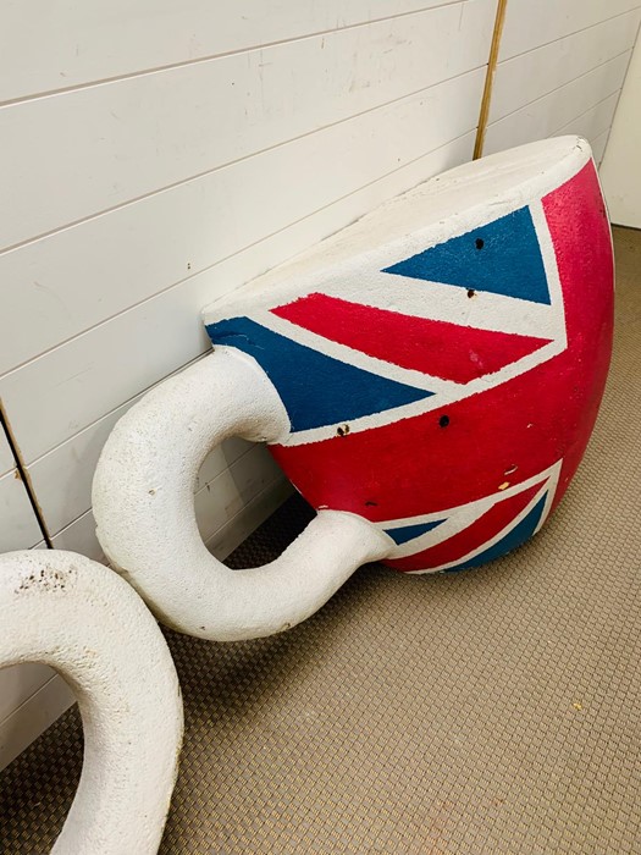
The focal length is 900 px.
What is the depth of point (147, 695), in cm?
111.2
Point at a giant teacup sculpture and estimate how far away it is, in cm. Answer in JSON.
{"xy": [382, 393], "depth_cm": 128.0}
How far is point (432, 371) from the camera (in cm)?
125.8
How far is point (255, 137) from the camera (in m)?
1.29
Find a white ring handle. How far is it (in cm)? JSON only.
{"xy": [169, 516], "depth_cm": 116.5}
